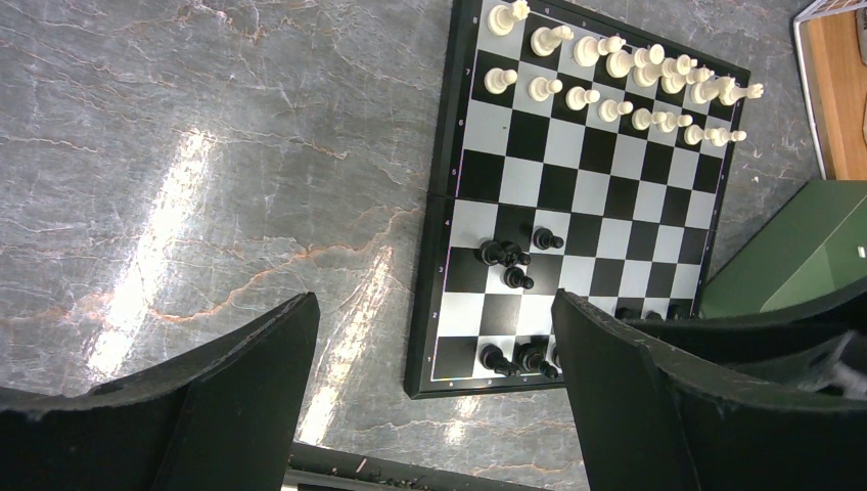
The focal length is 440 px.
Compute the depth of the black pawn at column 546, row 240 in camera coordinates. In meters, please. Reply in plain English. -> The distance between the camera and the black pawn at column 546, row 240 comes out to 0.323m.
How far forward along the gripper's pointing direction does the chessboard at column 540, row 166 sit relative to the gripper's fingertips? In meters, please. Reply in plain English. -> Along where the gripper points, the separation between its tips and the chessboard is 0.163m.
Relative to my gripper, is the black pawn at column 546, row 240 on the left or the right? Reply in plain English. -> Aligning the TCP with the black pawn at column 546, row 240 requires a shift to the right.
is it lined up with the chessboard within 0.05m or not
True or false? -> false
